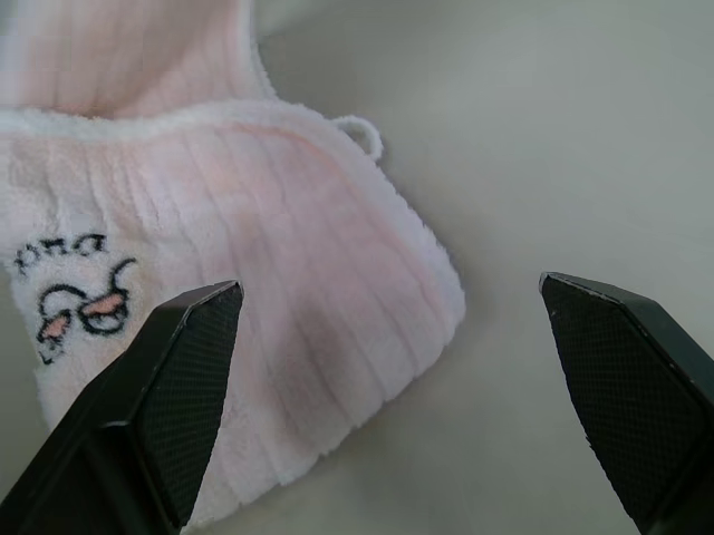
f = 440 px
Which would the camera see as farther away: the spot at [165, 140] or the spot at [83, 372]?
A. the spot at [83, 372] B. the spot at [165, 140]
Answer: B. the spot at [165, 140]
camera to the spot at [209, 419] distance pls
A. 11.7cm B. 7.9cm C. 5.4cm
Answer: B. 7.9cm
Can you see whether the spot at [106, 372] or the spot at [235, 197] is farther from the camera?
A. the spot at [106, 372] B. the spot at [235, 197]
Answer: B. the spot at [235, 197]
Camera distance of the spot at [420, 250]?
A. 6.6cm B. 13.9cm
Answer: B. 13.9cm
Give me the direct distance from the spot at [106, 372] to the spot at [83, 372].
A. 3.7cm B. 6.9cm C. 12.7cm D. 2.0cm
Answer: B. 6.9cm
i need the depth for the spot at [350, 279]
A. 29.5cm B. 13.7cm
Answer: B. 13.7cm
